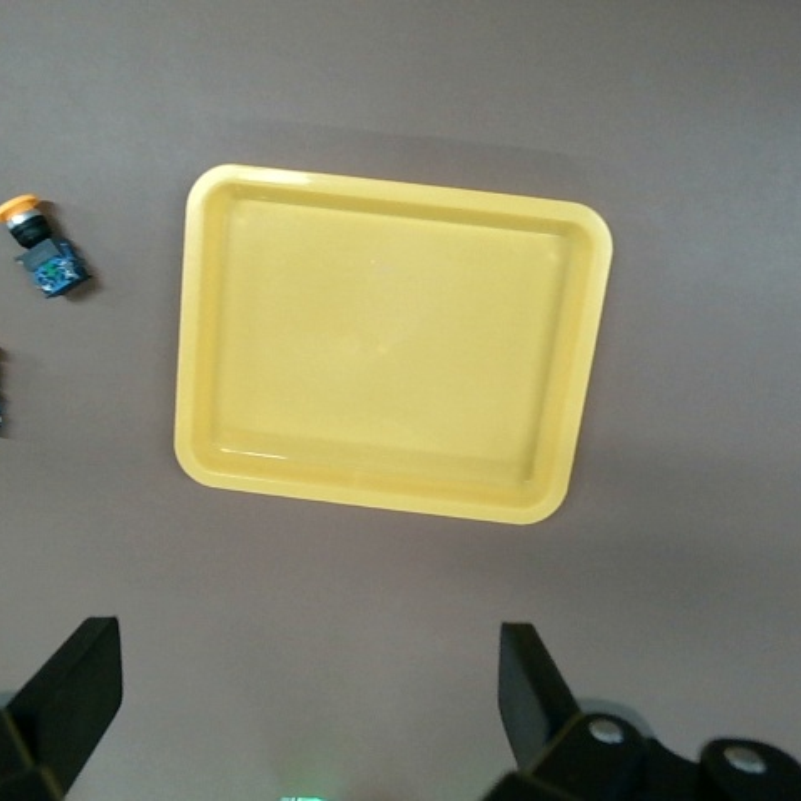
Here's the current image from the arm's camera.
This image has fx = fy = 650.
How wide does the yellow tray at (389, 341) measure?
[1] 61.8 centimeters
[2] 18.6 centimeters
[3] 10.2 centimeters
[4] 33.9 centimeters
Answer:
4
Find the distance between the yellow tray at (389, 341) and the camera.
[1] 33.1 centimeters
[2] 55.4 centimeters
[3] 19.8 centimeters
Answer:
2
